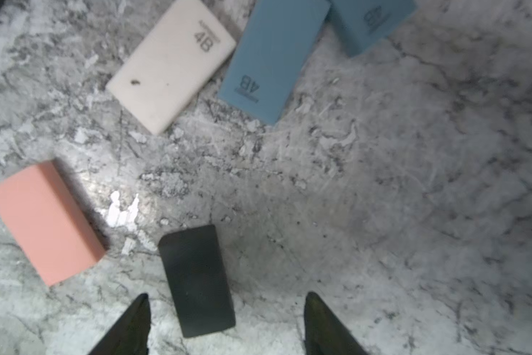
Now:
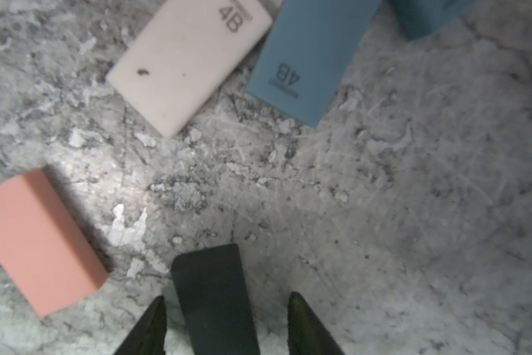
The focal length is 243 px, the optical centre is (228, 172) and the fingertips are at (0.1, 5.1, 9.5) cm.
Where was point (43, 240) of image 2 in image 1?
[52, 220]
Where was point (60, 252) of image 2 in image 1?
[66, 230]
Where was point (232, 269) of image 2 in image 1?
[210, 248]
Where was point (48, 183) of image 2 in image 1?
[56, 173]
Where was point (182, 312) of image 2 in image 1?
[168, 286]
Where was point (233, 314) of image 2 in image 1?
[211, 285]
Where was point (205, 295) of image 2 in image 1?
[188, 270]
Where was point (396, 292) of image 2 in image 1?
[351, 267]
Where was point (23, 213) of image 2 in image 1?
[36, 196]
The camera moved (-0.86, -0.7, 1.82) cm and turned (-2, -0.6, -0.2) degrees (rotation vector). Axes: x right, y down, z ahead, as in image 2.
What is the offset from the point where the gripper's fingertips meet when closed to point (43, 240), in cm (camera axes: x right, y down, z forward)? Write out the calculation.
Same point in image 1: (52, 220)
Lens distortion: small
With the camera's turn undone = (52, 220) rotated by (2, 0.6, 0.2) degrees = (57, 210)
Parallax in y = 210 - 240 = -30 px
Pixels from centre = 210 - 172 = 38 px
Depth = (focal length * move down - pixels from centre * move ahead) / parallax = (243 * (-0.7) - 38 * 1.82) / (-30) = (-170.1 - 69.16) / (-30) = -239.26 / (-30) = 8.0 cm
Right of the camera = (x - centre x) * depth / focal length = (43 - 228) * 8.0 / 243 = -6.1 cm
Down from the camera = (y - centre y) * depth / focal length = (240 - 172) * 8.0 / 243 = 2.2 cm
Offset = (right, down, depth) - fingertips = (-6.1, 2.2, 8.0) - (0.1, 5.1, 9.5) = (-6.2, -2.9, -1.5) cm
Between the fingers? no
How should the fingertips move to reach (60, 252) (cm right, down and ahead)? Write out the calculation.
Same point in image 1: (66, 230)
Lens distortion: small
With the camera's turn undone = (66, 230) rotated by (2, 0.6, 0.2) degrees = (71, 220)
Parallax in y = 220 - 252 = -32 px
Pixels from centre = 220 - 172 = 48 px
Depth = (focal length * move down - pixels from centre * move ahead) / parallax = (243 * (-0.7) - 48 * 1.82) / (-32) = (-170.1 - 87.36) / (-32) = -257.46 / (-32) = 8.0 cm
Right of the camera ≈ -5.6 cm
Down from the camera ≈ 2.5 cm
Offset = (right, down, depth) - fingertips = (-5.6, 2.5, 8.0) - (0.1, 5.1, 9.5) = (-5.7, -2.6, -1.5) cm
Between the fingers? no
